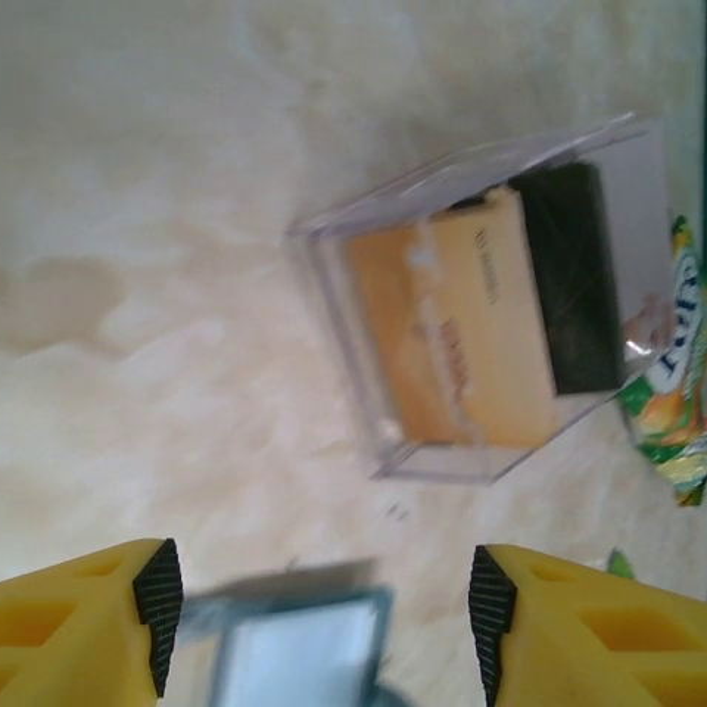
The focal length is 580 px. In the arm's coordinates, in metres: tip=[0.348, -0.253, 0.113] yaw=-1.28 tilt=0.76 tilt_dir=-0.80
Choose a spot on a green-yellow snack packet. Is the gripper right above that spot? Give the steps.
Green-yellow snack packet: at (678, 391)
Going straight down, the gripper lands at: (110, 441)
Offset right in the image ≈ 0.321 m
Offset up in the image ≈ -0.015 m (measured parallel to the ground, though from here the point appears above the landing spot)
Image right, in the arm's axes = (cos(yaw), sin(yaw)) = (cos(-1.28), sin(-1.28)) = (0.287, -0.958)
Image up, in the arm's axes = (-sin(yaw), cos(yaw)) = (0.958, 0.287)
Move = offset right × image right + offset up × image up = 0.321 × (0.287, -0.958) + (-0.015) × (0.958, 0.287) = (0.078, -0.312) m
New position = tip + move = (0.348, -0.253) + (0.078, -0.312) = (0.426, -0.565) m
Distance to move = √(0.078² + (-0.312)²) = 0.322 m
Lined up (within 0.02 m)? 0.322 ≥ 0.02, so no
